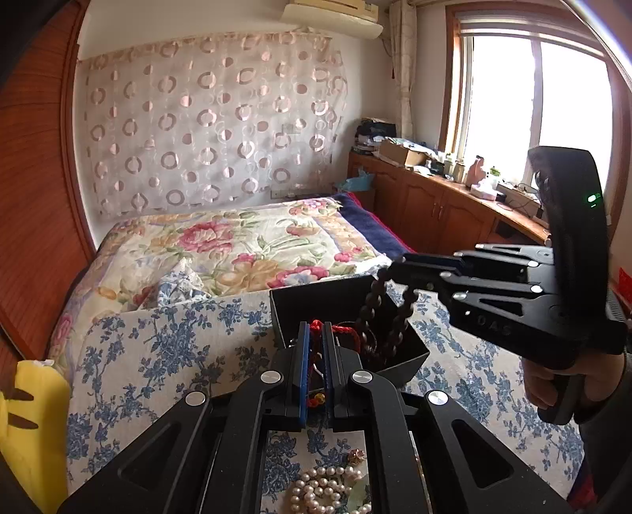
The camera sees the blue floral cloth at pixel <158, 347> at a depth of 24.0 centimetres.
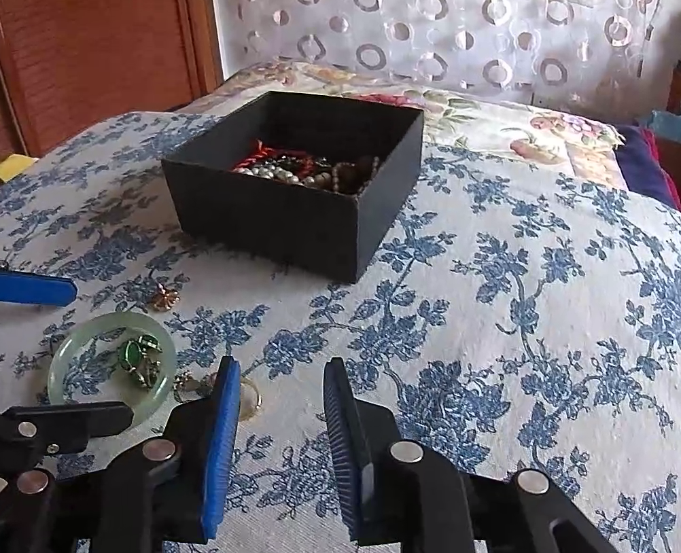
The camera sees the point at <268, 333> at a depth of 20.5 centimetres.
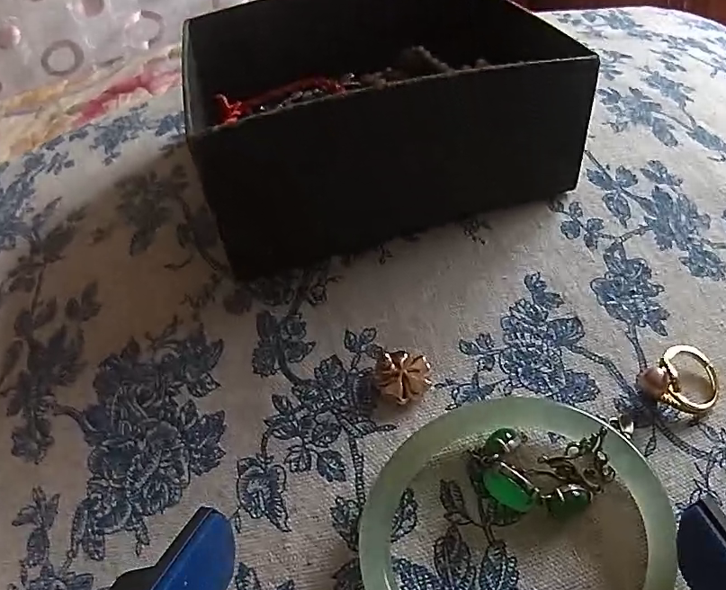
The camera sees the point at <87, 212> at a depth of 22.4 centimetres.
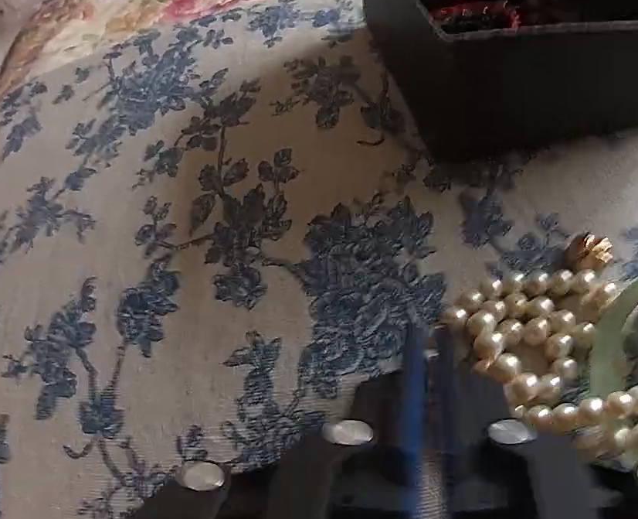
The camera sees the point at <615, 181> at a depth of 15.8 centimetres.
